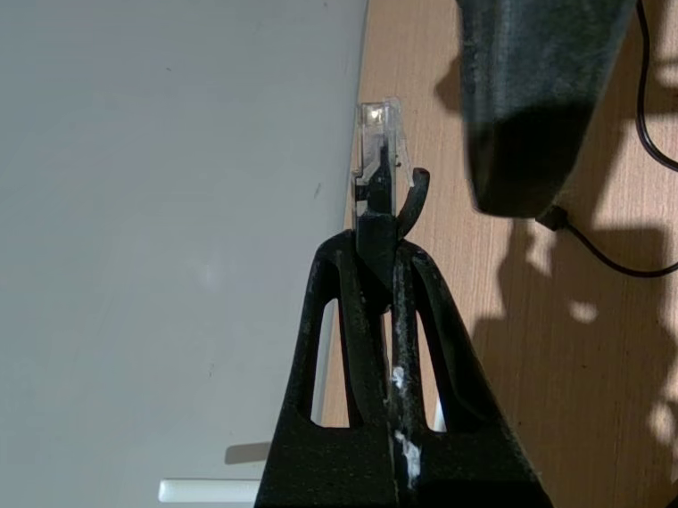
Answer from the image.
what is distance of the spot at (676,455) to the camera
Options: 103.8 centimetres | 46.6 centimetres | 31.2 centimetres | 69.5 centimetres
31.2 centimetres
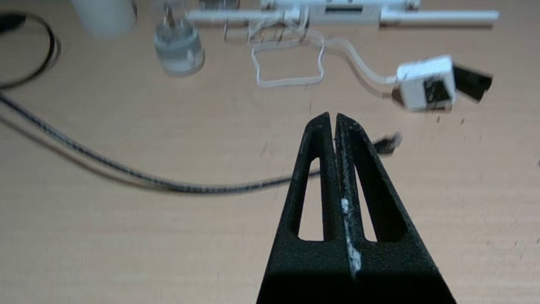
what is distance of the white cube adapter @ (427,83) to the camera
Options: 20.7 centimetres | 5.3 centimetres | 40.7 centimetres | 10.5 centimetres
40.7 centimetres
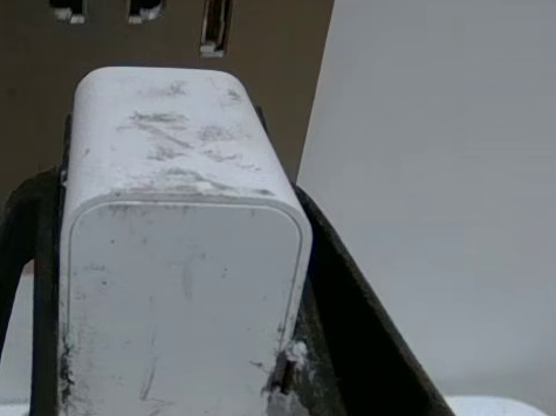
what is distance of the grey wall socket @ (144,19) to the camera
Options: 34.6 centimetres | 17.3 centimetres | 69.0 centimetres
17.3 centimetres
